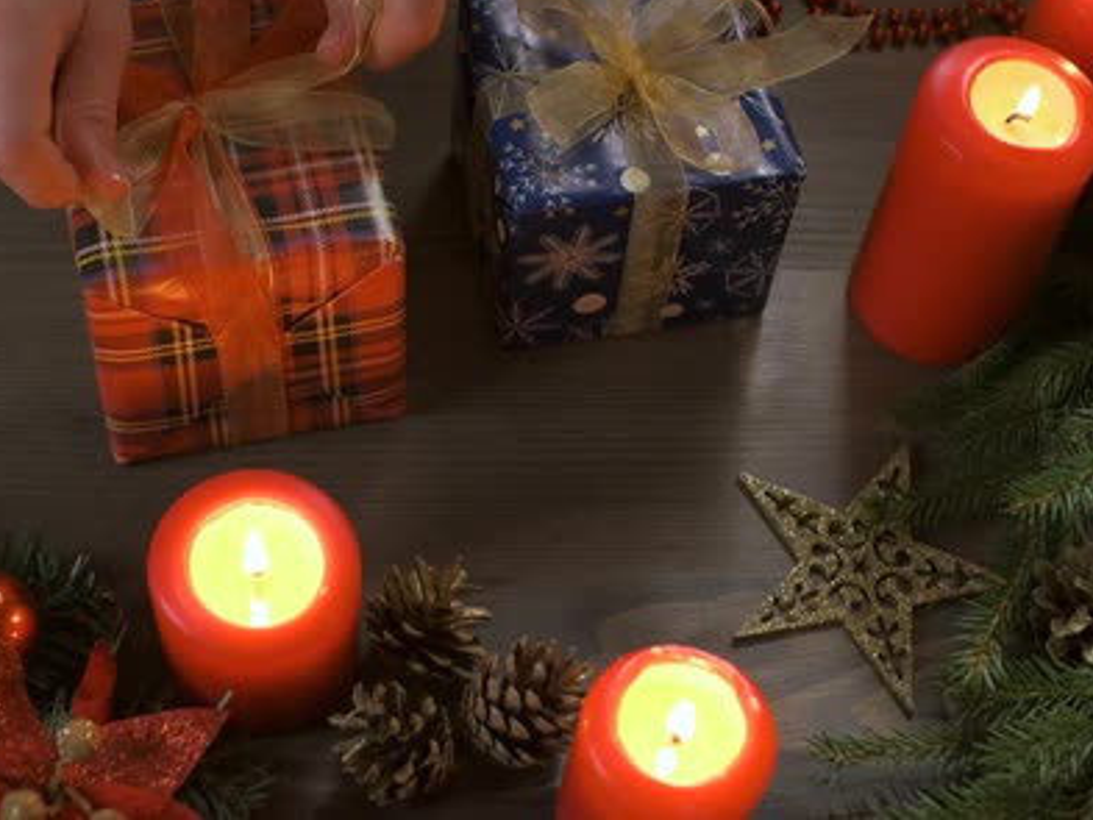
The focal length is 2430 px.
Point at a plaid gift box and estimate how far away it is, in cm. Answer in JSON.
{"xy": [304, 271], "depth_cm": 86.0}
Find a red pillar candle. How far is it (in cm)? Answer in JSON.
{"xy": [974, 198], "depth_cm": 87.8}
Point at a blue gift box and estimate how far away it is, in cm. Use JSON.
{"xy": [596, 201], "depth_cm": 87.9}
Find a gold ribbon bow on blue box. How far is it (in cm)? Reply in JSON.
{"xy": [654, 93], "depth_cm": 90.0}
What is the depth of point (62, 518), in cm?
89.6
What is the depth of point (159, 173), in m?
0.862
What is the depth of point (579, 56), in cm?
92.0
